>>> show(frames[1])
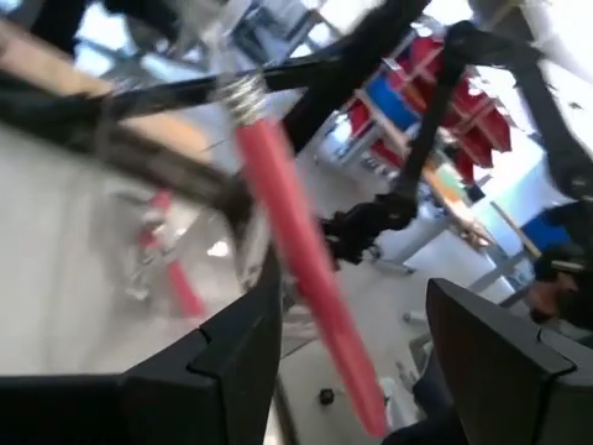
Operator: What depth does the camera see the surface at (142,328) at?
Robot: 12.4 inches
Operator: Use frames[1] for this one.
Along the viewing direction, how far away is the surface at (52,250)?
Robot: 10.9 inches
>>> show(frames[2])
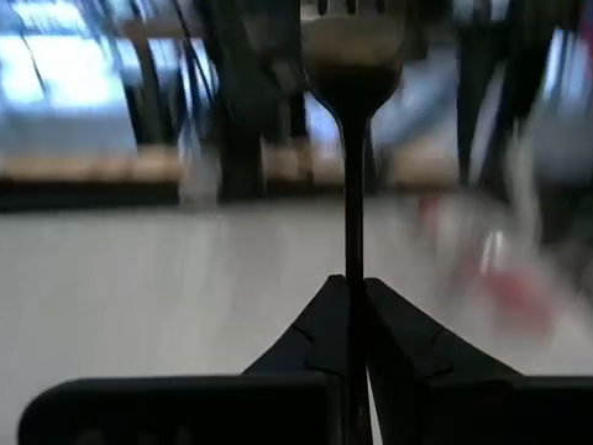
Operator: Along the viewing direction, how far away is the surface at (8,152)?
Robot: 20.1 inches
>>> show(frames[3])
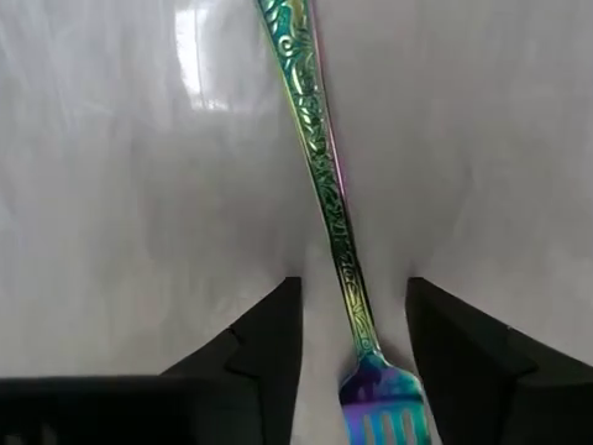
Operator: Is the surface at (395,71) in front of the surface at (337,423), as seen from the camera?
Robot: Yes
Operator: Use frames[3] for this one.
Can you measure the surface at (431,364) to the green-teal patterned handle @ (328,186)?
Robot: 1.9 inches
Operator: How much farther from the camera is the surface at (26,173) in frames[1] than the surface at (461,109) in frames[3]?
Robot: 7.5 inches
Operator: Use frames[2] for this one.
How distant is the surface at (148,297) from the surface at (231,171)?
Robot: 9.5 inches
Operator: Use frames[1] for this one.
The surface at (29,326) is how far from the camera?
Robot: 9.5 inches
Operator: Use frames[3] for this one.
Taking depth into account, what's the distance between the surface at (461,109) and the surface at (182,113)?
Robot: 2.5 inches
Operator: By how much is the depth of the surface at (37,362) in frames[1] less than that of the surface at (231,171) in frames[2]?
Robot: 12.6 inches
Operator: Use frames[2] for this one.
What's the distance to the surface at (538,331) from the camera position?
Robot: 15.1 inches
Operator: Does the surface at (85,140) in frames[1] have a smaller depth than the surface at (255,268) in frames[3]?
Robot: No
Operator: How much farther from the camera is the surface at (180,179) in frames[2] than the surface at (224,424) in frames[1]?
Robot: 18.1 inches
